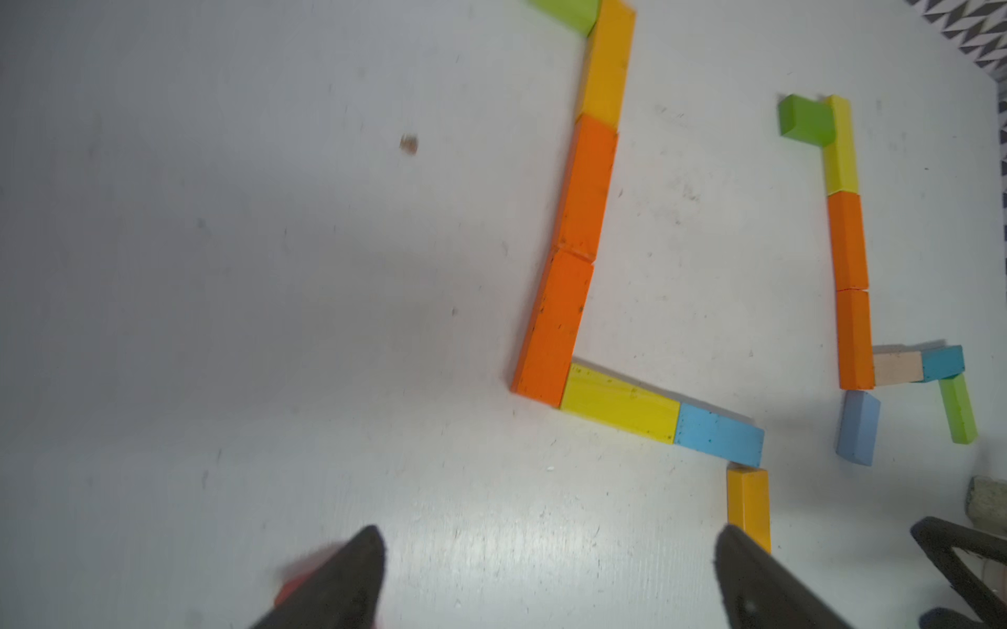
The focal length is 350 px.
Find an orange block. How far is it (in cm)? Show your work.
Pixel: (550, 337)
Endpoints: (534, 399), (574, 255)
Size in pixels = sqrt((574 - 534)**2 + (399 - 255)**2) = 149 px
Physical size ~ 9.0 cm
Distance from the camera = focal length * physical size / size in pixels = 350 * 9.0 / 149 = 21.1 cm
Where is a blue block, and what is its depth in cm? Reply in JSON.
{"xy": [725, 437], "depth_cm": 26.6}
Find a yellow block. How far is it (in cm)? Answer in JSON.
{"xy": [606, 400], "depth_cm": 22.9}
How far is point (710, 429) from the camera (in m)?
0.26
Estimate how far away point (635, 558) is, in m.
0.24
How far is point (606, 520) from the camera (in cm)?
23.8
